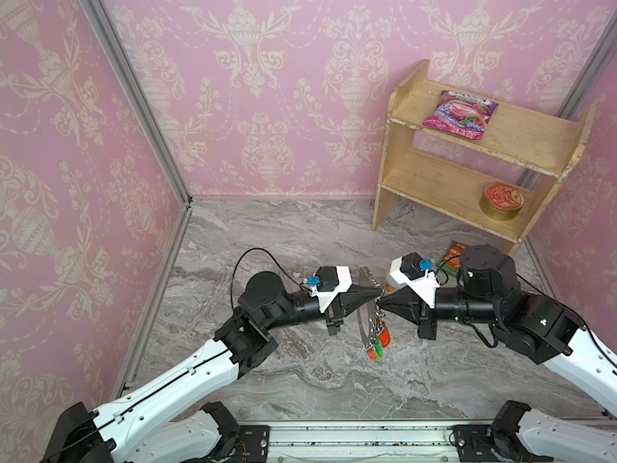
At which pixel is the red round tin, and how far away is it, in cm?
(500, 202), 87.3 cm
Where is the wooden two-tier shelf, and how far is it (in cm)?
(503, 210), 86.3 cm
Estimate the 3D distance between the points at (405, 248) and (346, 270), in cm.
60.9
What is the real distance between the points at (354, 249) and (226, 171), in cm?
51.8
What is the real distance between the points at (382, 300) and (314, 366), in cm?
35.3
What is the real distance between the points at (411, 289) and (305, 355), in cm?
45.1
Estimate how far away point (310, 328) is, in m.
0.921
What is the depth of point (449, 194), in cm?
95.7
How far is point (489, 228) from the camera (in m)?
0.869
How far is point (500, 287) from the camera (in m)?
0.474
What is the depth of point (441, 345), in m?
0.891
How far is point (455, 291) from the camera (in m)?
0.552
